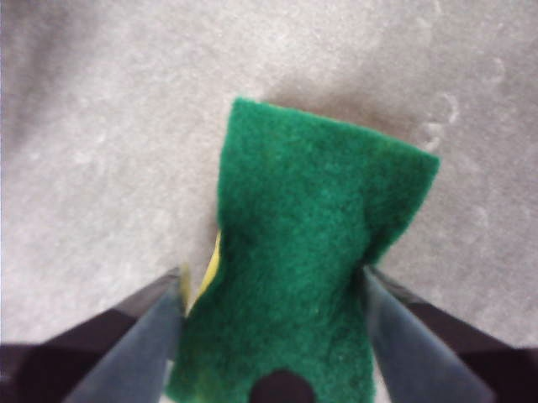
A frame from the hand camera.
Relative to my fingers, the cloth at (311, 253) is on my right.
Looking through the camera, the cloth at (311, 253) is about 11.5 centimeters away.
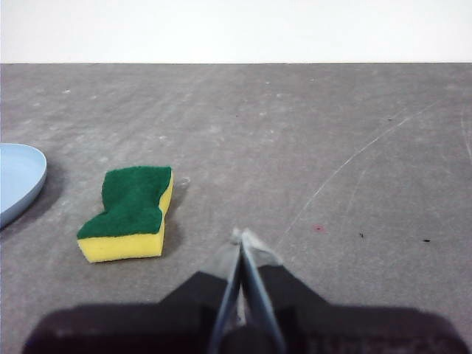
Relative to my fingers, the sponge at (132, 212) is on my left.
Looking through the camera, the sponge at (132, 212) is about 28.8 centimeters away.
